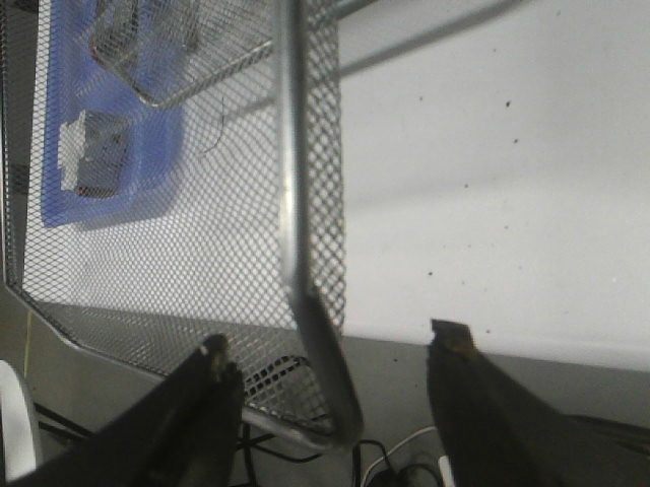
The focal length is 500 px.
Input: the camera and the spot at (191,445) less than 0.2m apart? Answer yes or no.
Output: yes
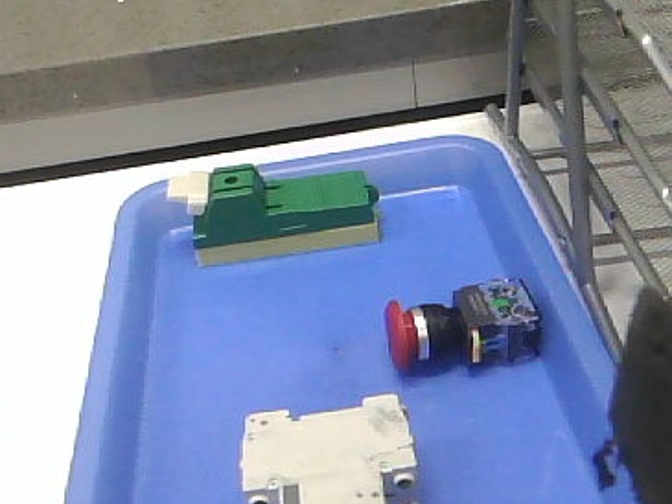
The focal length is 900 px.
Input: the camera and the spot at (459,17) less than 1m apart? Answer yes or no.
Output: yes
